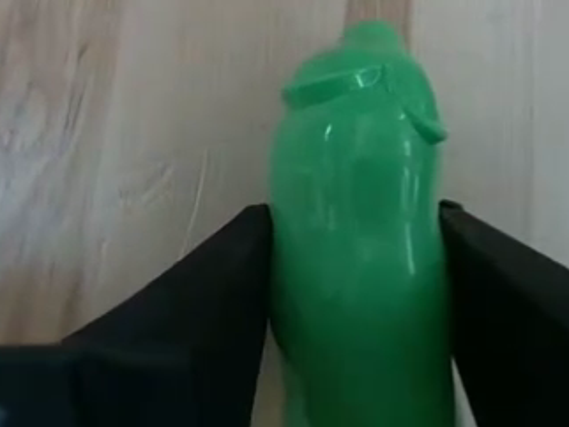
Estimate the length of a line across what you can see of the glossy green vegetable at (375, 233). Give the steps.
True span ≈ 2.4 cm
Opposite edges: (275, 237), (439, 231)
Span in the image = √((439 − 275)² + (237 − 231)²) = 164 px
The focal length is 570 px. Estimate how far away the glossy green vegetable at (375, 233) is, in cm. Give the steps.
Depth = focal length × true span / span in the image = 570 × 2.4 / 164 = 8.3 cm
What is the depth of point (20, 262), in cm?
10.0
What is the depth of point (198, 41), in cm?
10.7
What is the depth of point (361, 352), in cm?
7.9
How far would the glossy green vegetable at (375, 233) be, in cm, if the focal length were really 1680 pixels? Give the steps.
Depth = focal length × true span / span in the image = 1680 × 2.4 / 164 = 24.6 cm
